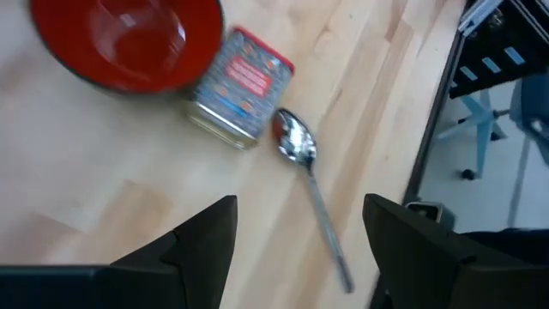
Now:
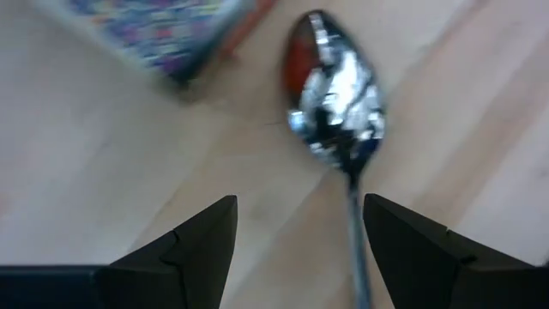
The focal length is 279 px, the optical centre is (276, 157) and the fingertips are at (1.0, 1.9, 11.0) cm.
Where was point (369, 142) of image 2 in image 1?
[312, 154]
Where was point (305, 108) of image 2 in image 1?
[284, 145]
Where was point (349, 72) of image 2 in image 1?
[297, 129]
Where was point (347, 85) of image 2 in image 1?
[298, 134]
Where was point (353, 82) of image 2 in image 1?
[300, 132]
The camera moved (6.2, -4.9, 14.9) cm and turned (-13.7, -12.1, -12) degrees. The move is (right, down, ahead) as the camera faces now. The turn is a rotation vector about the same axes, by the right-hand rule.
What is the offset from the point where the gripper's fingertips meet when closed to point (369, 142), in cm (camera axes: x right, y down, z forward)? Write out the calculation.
Same point in image 1: (312, 154)
Lens distortion: small
Without the rotation = (312, 154) rotated by (13.7, 12.1, 12) degrees = (384, 99)
Disparity in y = 99 - 142 = -43 px
Pixels from centre = 99 - 157 = -58 px
Depth = (focal length · move down - pixels from centre · move ahead) / disparity = (279 · (-4.9) - (-58) · 14.9) / (-43) = (-1367.1 - (-864.2)) / (-43) = -502.9 / (-43) = 11.7 cm
Right of the camera = (x - centre x) · depth / focal length = (369 - 276) · 11.7 / 279 = 3.9 cm
Down from the camera = (y - centre y) · depth / focal length = (142 - 157) · 11.7 / 279 = -0.6 cm
From the fingertips = (right, down, depth) - fingertips = (3.9, -0.6, 11.7) - (1.0, 1.9, 11.0) = (2.9, -2.5, 0.7) cm
Would the fingertips close on that exact spot? no
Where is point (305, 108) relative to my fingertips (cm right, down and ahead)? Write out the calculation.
Same point in image 1: (284, 145)
Lens distortion: small
Without the rotation = (284, 145) rotated by (13.7, 12.1, 12) degrees = (355, 84)
Disparity in x = 355 - 305 = 50 px
Pixels from centre = 355 - 276 = 79 px
Depth = (focal length · move right - pixels from centre · move ahead) / disparity = (279 · 6.2 - 79 · 14.9) / 50 = (1729.8 - 1177.1) / 50 = 552.7 / 50 = 11.1 cm
Right of the camera = (x - centre x) · depth / focal length = (305 - 276) · 11.1 / 279 = 1.2 cm
Down from the camera = (y - centre y) · depth / focal length = (108 - 157) · 11.1 / 279 = -1.9 cm
From the fingertips = (right, down, depth) - fingertips = (1.2, -1.9, 11.1) - (1.0, 1.9, 11.0) = (0.2, -3.8, 0.1) cm
Would the fingertips close on that exact spot? no
